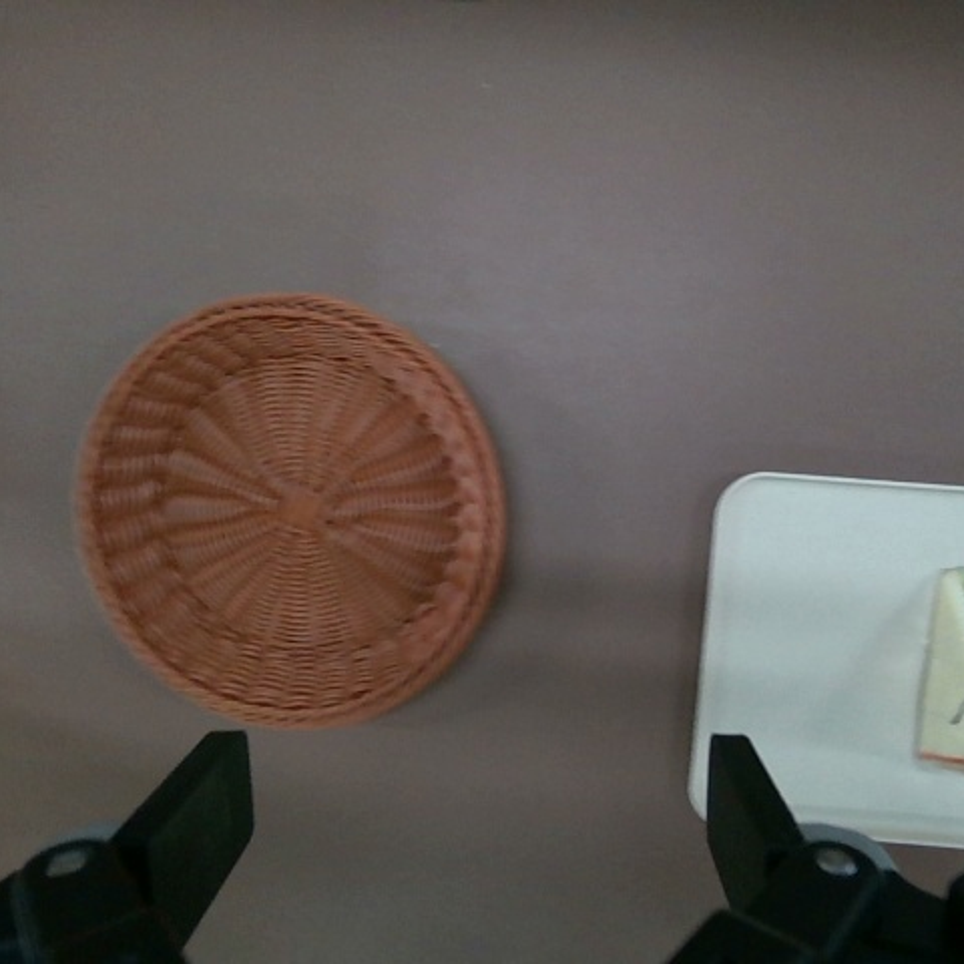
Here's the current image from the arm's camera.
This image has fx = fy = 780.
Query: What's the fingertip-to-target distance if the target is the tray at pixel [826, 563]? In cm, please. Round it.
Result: Something like 45 centimetres.
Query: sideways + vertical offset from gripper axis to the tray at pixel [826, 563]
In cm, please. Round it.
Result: Shift 22 centimetres right and 6 centimetres down.
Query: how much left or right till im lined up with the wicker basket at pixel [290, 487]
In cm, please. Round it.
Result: 17 centimetres left, approximately.
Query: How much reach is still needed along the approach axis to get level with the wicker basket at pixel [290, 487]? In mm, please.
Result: 399 millimetres from the fingertips.
